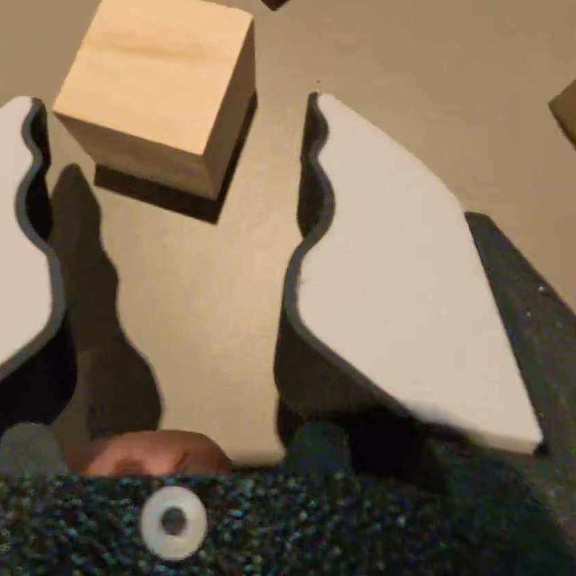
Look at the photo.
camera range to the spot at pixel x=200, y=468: 5 inches
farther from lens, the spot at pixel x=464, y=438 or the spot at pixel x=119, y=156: the spot at pixel x=119, y=156
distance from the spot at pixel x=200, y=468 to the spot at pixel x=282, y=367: 2 inches
